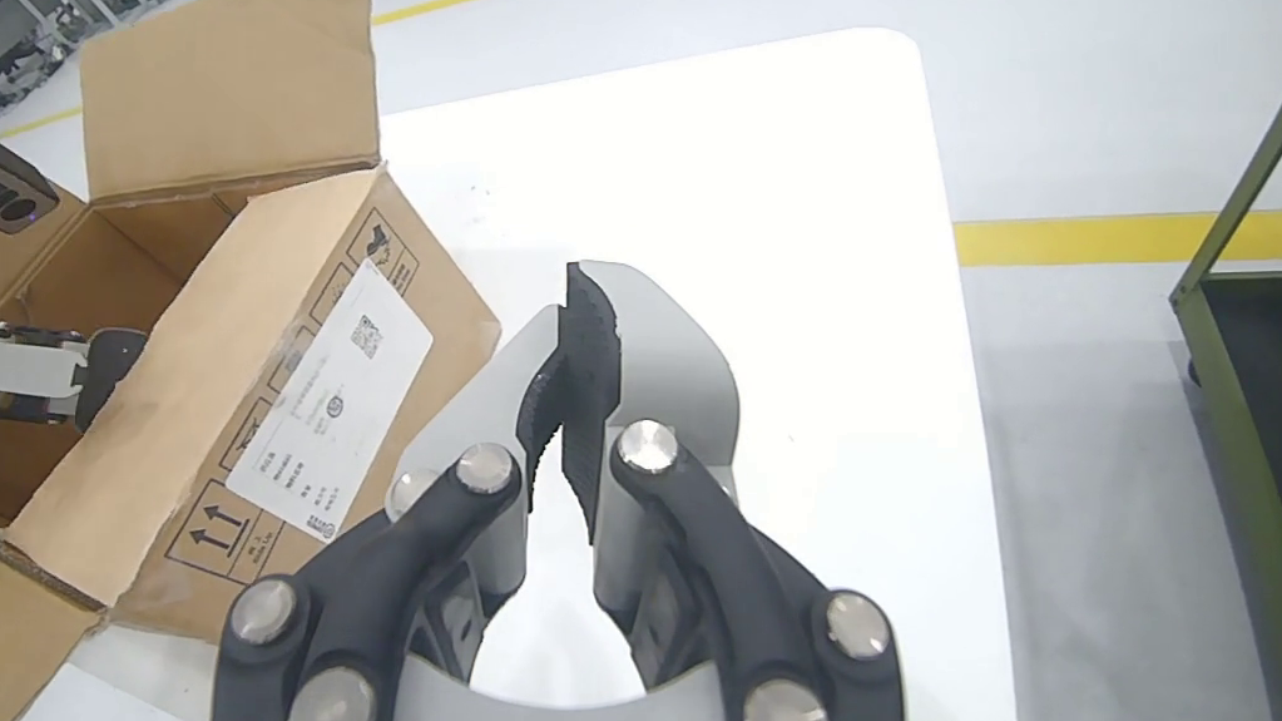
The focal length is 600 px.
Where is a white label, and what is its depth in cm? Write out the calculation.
Location: (303, 468)
Opposite edges: (277, 515), (398, 294)
Span in pixels = sqrt((398 - 277)^2 + (515 - 294)^2) = 252 px
Real span ≈ 12.7 cm
Distance = focal length * real span / span in pixels = 600 * 12.7 / 252 = 30.2 cm
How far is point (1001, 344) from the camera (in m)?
0.895
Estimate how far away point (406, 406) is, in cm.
34.8
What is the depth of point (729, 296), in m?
0.388
